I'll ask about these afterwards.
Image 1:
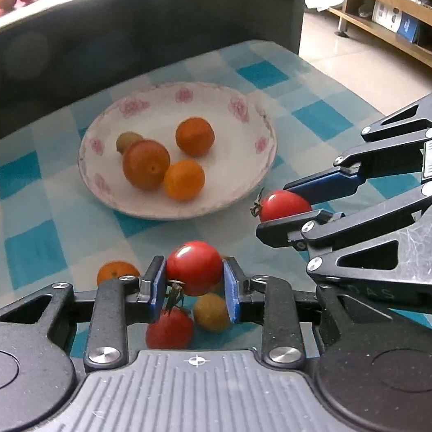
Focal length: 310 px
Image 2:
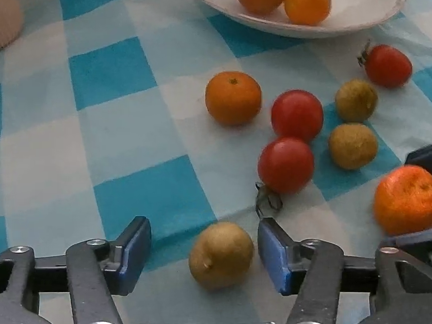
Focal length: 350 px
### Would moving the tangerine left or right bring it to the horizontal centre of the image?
left

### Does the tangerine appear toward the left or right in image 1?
left

